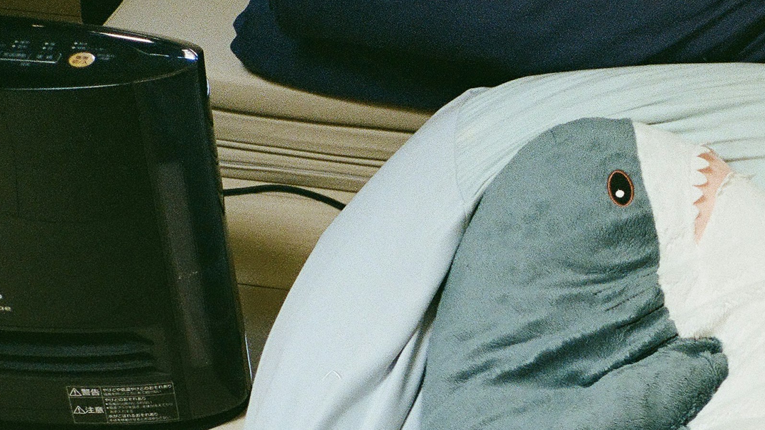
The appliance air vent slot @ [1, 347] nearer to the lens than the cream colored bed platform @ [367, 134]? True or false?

true

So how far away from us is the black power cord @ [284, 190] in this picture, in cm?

168.0 centimetres

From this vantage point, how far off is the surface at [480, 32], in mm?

1522 millimetres

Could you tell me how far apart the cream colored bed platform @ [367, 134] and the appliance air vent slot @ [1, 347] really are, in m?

0.372 metres

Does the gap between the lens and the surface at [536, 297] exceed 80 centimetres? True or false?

true

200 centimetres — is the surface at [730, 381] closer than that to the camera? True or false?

true

